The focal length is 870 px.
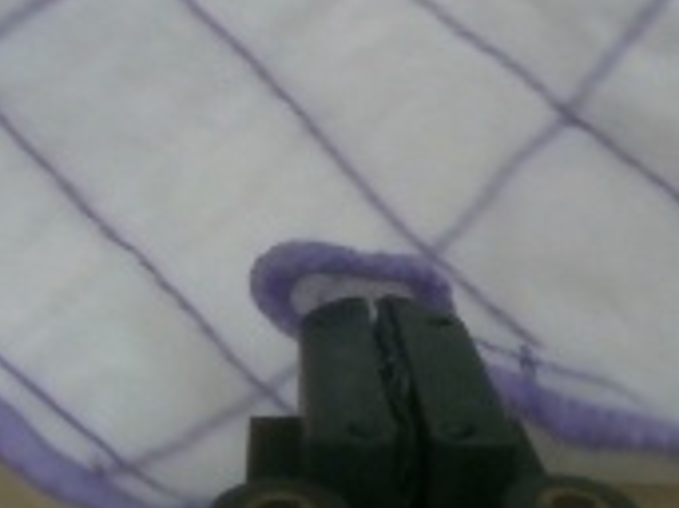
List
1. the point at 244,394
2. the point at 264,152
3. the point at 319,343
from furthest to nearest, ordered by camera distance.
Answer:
1. the point at 264,152
2. the point at 244,394
3. the point at 319,343

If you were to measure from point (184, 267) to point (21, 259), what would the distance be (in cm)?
3.3

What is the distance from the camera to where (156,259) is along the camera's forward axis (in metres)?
0.168

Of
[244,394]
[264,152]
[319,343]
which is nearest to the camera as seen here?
[319,343]

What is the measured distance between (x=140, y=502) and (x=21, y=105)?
9.1 cm

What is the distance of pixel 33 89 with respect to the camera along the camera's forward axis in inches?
7.25

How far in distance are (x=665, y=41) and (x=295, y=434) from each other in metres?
0.149

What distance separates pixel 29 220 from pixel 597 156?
0.117 metres

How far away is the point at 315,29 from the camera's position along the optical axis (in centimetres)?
19.5

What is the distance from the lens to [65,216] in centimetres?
17.2

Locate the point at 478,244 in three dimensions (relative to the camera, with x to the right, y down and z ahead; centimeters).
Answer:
(2.7, -0.2, 17.4)

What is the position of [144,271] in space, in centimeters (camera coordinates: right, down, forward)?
(-3.8, 0.4, 16.7)

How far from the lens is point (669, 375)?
162 millimetres

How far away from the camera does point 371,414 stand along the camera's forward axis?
0.261 ft

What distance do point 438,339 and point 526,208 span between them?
0.298 ft

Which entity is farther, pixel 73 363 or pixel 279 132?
pixel 279 132

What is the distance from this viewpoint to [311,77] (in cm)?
19.0

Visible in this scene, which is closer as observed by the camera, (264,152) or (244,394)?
(244,394)

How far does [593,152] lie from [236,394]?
9.0 centimetres

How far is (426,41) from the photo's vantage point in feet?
0.641

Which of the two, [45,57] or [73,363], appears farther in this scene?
[45,57]

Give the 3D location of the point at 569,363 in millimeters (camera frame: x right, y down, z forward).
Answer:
(43, 21, 164)

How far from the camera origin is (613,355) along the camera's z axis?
16.5 cm
